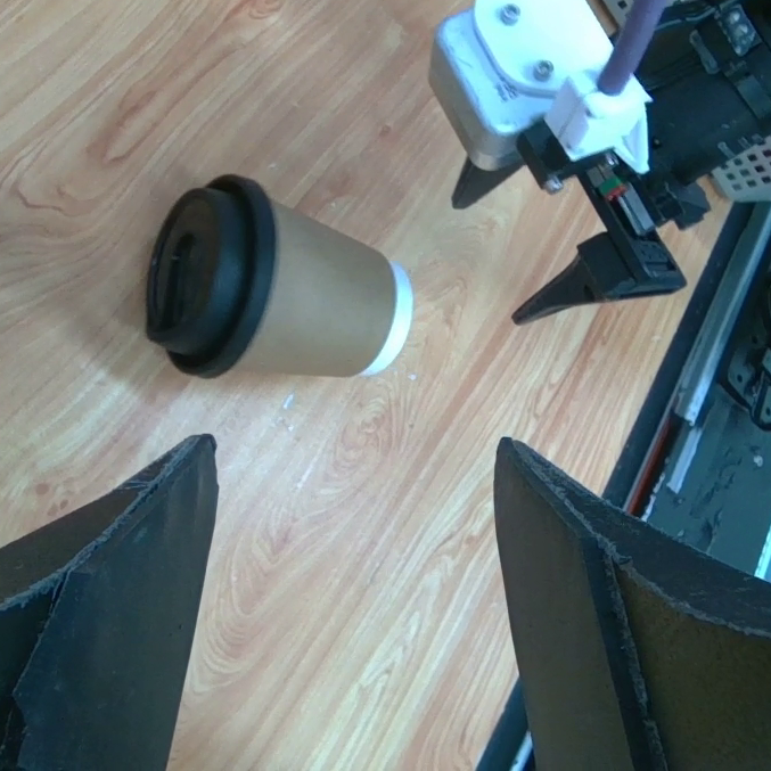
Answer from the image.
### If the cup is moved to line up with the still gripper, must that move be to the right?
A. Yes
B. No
A

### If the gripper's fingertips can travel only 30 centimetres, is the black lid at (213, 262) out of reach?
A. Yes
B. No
B

